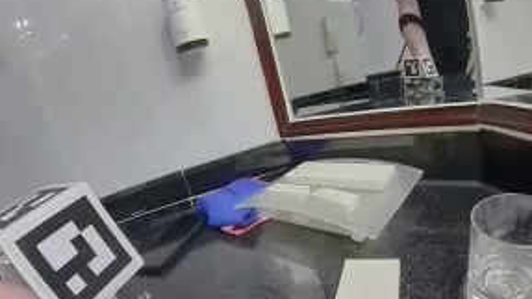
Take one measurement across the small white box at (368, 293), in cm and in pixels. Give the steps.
Physical size: about 5.9 cm
Edges: (338, 293), (397, 293)
Apparent size = 397 - 338 = 59 px
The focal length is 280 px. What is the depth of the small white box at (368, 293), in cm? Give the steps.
Depth = focal length * physical size / apparent size = 280 * 5.9 / 59 = 28.0 cm
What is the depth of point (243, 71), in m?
0.538
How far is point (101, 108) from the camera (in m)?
0.492
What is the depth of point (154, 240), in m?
0.488
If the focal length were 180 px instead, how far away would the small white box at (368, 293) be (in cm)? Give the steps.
Depth = focal length * physical size / apparent size = 180 * 5.9 / 59 = 18.0 cm
